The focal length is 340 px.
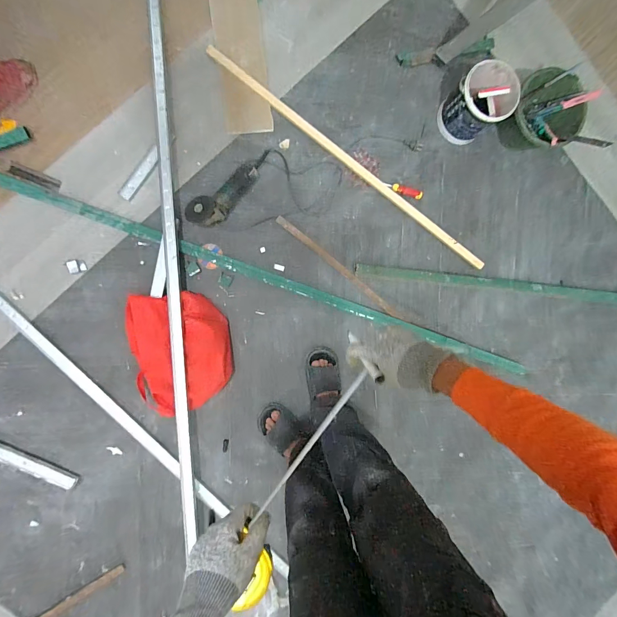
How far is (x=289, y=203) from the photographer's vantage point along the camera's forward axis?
1166 millimetres

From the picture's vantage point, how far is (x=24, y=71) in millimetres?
1019

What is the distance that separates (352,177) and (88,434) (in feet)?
4.134

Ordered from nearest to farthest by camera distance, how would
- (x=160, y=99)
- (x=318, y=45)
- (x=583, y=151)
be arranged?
1. (x=160, y=99)
2. (x=318, y=45)
3. (x=583, y=151)

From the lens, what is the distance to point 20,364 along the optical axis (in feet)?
3.645

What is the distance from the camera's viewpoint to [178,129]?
1090 mm

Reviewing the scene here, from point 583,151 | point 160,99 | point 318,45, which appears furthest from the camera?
point 583,151

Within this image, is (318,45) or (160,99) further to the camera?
(318,45)

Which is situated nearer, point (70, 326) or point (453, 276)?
point (70, 326)

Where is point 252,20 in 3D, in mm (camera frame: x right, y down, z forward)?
(-191, -977, 1137)

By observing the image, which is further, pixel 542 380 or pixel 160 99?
pixel 542 380

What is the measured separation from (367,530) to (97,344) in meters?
0.987

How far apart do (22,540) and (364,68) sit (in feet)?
6.604

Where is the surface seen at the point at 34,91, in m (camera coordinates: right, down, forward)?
(-0.835, -0.660, 1.035)

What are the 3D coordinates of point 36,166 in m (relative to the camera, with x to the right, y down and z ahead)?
(-0.854, -0.448, 1.069)

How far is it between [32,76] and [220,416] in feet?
3.996

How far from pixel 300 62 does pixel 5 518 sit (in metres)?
1.837

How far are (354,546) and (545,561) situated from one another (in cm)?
137.5

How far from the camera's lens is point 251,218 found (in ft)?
3.771

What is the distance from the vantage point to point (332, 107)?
118.2cm

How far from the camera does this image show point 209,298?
1149mm

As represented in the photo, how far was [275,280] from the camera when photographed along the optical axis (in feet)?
3.821

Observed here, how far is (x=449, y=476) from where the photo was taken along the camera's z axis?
1.287m
